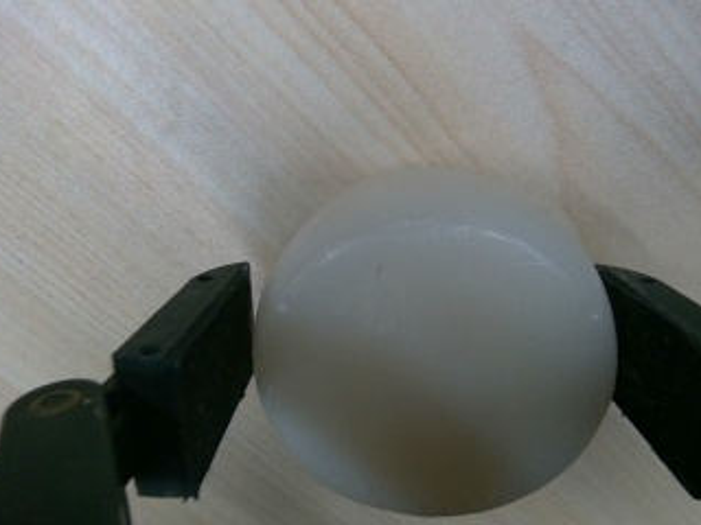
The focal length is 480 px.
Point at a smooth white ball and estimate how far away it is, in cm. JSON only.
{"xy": [434, 351], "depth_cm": 7.4}
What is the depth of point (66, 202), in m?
0.110
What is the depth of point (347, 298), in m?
0.073
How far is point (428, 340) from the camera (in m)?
0.074
